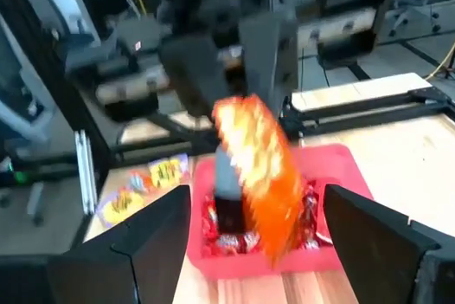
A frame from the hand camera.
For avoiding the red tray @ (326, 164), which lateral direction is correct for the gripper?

Left.

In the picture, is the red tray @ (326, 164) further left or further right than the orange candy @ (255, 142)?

Right.

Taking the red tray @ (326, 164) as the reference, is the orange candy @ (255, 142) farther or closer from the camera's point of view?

Closer.

